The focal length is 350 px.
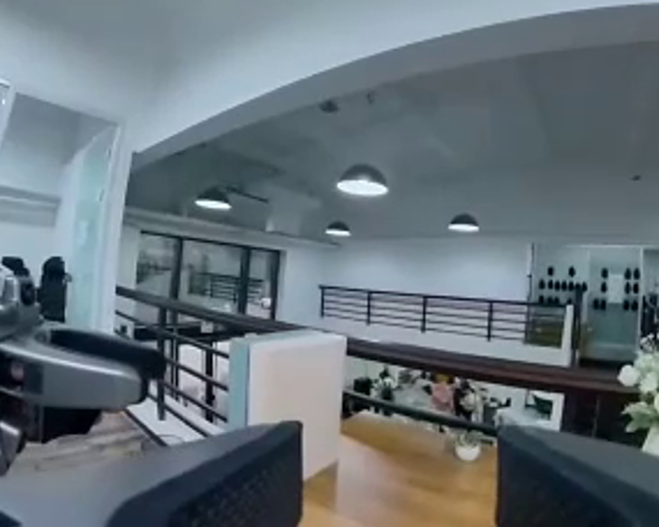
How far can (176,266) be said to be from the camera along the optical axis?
624.3 cm

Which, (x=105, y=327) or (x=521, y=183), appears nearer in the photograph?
(x=105, y=327)

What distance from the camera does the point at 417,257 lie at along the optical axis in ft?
22.020

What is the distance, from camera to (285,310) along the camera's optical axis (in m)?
7.553

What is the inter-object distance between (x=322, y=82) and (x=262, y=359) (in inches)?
53.80

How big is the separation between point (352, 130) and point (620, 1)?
4035 millimetres

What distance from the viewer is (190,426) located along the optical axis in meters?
2.131

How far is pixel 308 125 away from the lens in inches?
180.30

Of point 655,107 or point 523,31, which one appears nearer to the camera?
point 523,31

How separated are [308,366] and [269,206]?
5.588 m

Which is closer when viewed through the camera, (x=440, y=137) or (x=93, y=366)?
(x=93, y=366)

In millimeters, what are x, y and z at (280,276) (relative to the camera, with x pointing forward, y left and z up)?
(7542, 1038, -274)

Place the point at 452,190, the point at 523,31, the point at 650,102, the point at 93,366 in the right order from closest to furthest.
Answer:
the point at 93,366 < the point at 523,31 < the point at 650,102 < the point at 452,190

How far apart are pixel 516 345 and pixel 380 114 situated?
451.7cm

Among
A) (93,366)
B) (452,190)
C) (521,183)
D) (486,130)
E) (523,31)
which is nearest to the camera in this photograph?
(93,366)

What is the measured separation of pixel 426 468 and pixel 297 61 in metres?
1.775

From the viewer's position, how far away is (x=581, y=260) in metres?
5.279

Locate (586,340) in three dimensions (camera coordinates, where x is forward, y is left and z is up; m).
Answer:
(5.121, -4.535, -1.461)

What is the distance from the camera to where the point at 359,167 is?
3.252m

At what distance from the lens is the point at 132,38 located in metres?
2.547

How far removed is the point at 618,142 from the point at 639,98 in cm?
108.2

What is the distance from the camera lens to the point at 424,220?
6229 millimetres

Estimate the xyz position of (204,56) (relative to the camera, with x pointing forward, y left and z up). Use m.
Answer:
(2.282, 0.941, 1.453)
